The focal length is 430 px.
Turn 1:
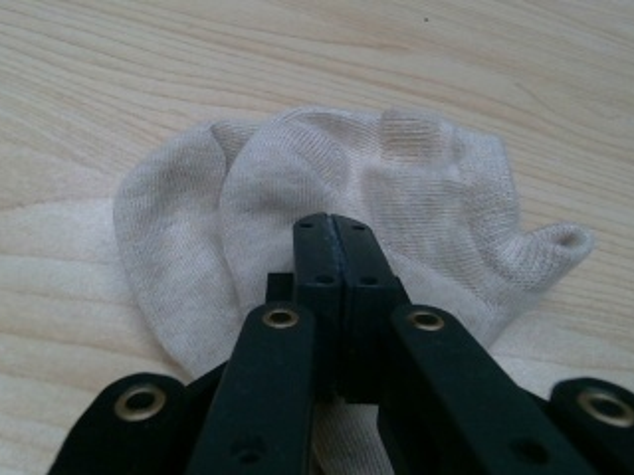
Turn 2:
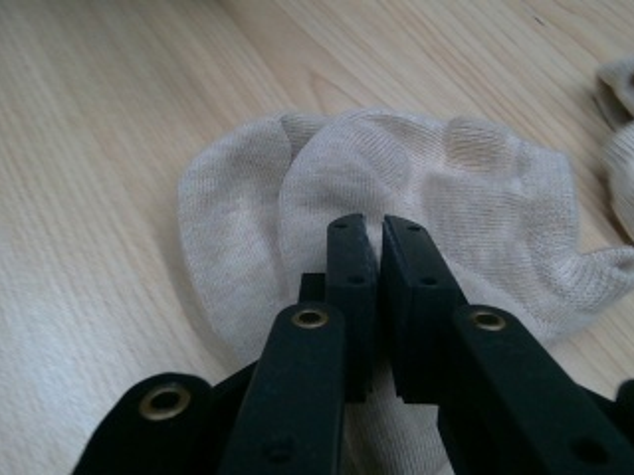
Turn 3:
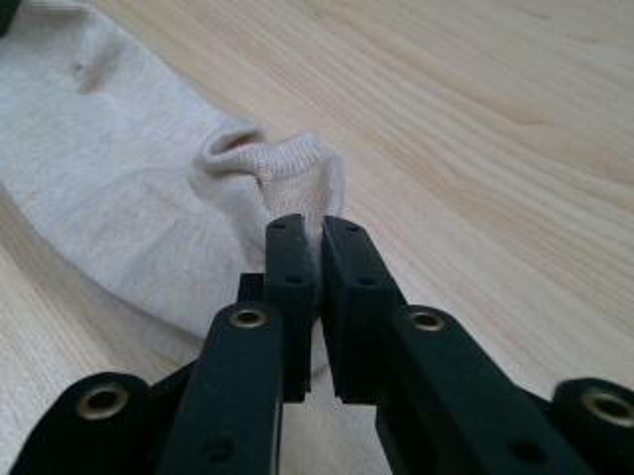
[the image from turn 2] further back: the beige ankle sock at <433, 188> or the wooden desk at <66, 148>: The wooden desk.
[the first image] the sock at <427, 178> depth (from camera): 11.3cm.
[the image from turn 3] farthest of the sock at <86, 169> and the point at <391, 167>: The point at <391, 167>.
